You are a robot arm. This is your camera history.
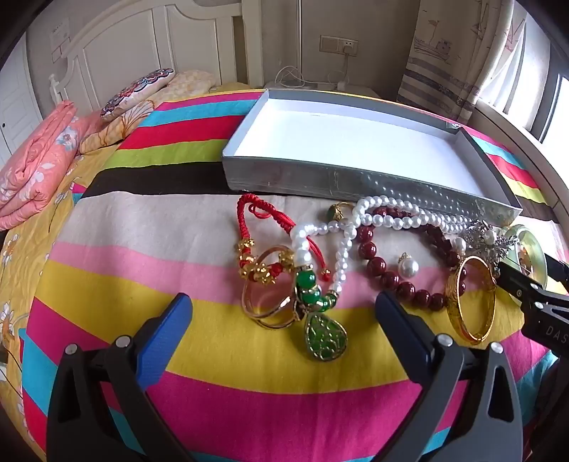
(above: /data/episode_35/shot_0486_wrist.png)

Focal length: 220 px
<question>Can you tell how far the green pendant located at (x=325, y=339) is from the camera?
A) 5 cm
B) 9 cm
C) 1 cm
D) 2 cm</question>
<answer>B</answer>
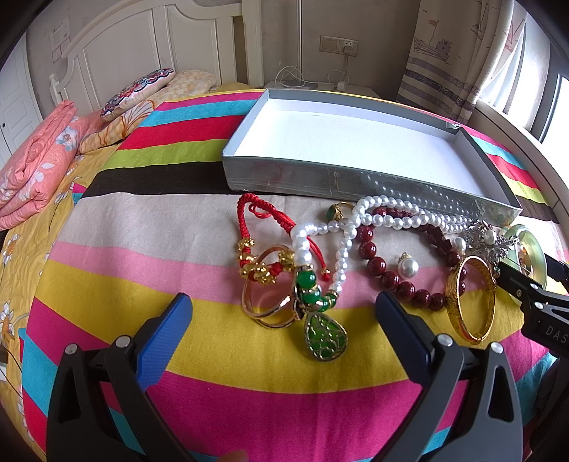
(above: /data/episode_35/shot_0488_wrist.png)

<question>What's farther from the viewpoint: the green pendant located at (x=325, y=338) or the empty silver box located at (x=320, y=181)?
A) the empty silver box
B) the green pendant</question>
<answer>A</answer>
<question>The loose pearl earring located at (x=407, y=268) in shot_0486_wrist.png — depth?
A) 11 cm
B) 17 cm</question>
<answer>A</answer>
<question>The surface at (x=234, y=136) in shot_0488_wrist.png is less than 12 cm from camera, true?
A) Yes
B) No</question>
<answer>B</answer>
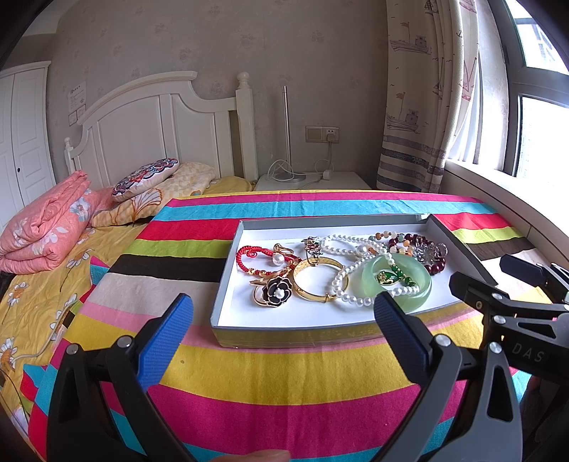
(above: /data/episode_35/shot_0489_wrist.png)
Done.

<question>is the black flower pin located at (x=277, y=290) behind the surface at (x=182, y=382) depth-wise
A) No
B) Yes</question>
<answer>B</answer>
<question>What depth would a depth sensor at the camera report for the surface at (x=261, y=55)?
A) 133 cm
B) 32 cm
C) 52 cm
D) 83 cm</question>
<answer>D</answer>
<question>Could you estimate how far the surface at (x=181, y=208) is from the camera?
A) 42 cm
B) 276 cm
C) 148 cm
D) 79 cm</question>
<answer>A</answer>
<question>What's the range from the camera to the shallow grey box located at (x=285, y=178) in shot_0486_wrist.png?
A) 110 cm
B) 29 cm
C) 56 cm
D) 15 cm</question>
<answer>D</answer>
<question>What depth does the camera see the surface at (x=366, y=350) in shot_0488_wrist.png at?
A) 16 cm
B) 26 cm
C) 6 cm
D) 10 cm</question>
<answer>D</answer>
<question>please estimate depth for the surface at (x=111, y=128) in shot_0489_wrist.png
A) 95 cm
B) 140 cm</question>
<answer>A</answer>
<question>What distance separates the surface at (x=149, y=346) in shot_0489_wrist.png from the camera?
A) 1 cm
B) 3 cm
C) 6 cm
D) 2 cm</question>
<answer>C</answer>
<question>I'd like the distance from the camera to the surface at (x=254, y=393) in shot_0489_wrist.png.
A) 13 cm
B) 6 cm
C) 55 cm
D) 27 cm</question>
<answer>A</answer>
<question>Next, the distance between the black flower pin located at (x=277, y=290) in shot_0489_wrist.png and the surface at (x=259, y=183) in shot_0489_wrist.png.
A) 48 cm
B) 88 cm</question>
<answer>B</answer>
